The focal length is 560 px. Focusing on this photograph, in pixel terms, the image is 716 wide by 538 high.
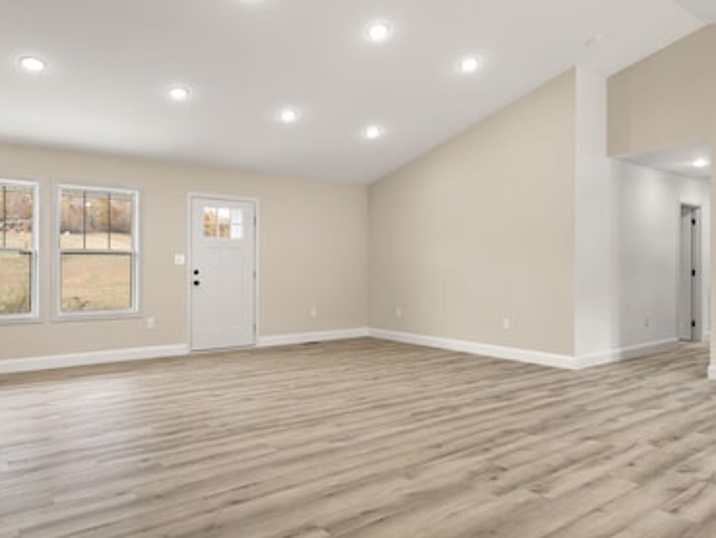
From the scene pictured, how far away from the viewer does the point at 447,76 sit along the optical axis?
557 centimetres

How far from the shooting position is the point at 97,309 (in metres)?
6.28

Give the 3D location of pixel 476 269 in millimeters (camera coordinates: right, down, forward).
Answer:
(1448, 3, 6830)

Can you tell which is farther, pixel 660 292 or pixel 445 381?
pixel 660 292

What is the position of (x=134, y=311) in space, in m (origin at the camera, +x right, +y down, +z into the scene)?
(-2.56, 0.49, 6.49)

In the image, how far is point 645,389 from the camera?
4.84 metres

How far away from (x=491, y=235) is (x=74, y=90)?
4.54m

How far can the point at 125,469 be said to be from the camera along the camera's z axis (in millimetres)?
2966

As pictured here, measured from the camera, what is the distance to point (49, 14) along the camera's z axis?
3916 mm

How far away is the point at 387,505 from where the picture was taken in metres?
2.48

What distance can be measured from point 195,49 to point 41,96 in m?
1.49

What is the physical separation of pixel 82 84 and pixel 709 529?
527cm

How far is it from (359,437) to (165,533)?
1.47 metres

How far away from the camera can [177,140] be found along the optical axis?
6.14m

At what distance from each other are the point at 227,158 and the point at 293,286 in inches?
78.2

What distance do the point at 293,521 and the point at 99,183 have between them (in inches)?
201

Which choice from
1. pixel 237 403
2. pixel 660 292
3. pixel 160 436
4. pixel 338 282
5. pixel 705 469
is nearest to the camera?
pixel 705 469

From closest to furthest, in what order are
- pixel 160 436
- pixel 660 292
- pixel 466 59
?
pixel 160 436 < pixel 466 59 < pixel 660 292

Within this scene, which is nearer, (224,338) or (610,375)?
(610,375)

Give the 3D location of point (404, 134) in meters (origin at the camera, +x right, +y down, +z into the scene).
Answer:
(0.57, -1.63, 6.87)

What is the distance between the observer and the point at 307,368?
19.6 feet

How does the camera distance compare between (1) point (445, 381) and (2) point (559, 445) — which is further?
(1) point (445, 381)

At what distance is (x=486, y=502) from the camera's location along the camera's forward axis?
8.26ft
